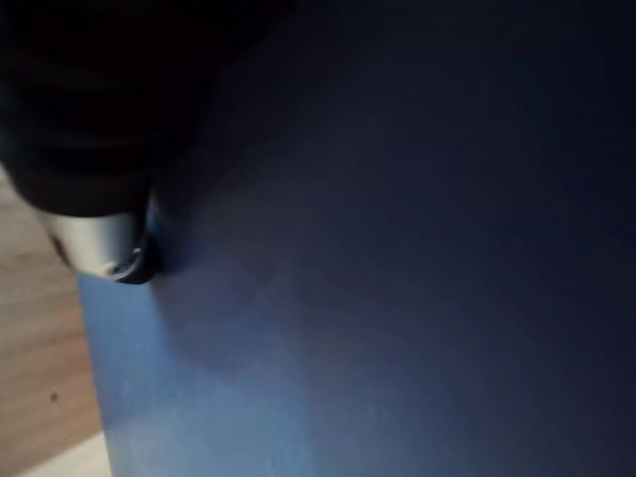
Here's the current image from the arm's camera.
The camera is separated from the point at <159, 396> by 11 centimeters.
The depth at the point at <469, 180> is 4 centimeters.
The point at <326, 408> appears at a camera distance of 6 centimeters.
The depth at the point at <252, 152> is 7 centimeters.
The camera sees the point at <113, 235> at a depth of 8 centimeters.
The point at <279, 247> lies at roughly 6 centimeters from the camera.
